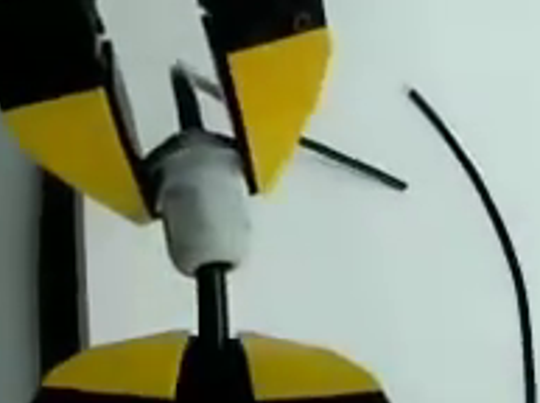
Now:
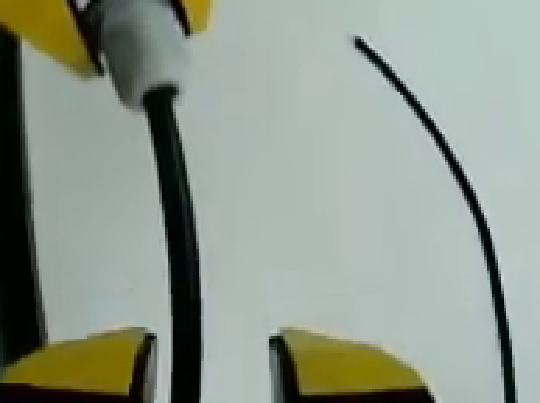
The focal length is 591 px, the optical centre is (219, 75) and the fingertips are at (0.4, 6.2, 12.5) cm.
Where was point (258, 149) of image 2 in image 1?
[310, 194]
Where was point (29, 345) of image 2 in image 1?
[72, 344]
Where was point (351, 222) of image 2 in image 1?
[393, 270]
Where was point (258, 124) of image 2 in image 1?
[311, 169]
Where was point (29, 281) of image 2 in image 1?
[74, 285]
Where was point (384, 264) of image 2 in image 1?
[421, 313]
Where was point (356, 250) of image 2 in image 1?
[396, 298]
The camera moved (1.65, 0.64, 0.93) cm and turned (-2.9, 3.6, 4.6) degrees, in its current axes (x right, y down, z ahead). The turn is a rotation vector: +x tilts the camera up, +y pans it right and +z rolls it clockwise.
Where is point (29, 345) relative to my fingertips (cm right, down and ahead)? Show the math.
In image 1: (72, 344)
Lens distortion: too large to triangulate
Depth by eye ~ 24.8 cm
Right of the camera ~ -9.0 cm
Down from the camera ~ 12.8 cm
From the fingertips = (right, down, depth) - fingertips = (-9.0, 12.8, 24.8) - (0.4, 6.2, 12.5) = (-9.4, 6.6, 12.3) cm
Would the fingertips close on that exact spot? no
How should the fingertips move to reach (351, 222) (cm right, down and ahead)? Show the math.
In image 1: (393, 270)
Lens distortion: too large to triangulate
Depth by eye ~ 36.2 cm
Right of the camera ~ 8.4 cm
Down from the camera ~ 9.4 cm
From the fingertips = (right, down, depth) - fingertips = (8.4, 9.4, 36.2) - (0.4, 6.2, 12.5) = (8.0, 3.2, 23.7) cm
Would the fingertips close on that exact spot? no
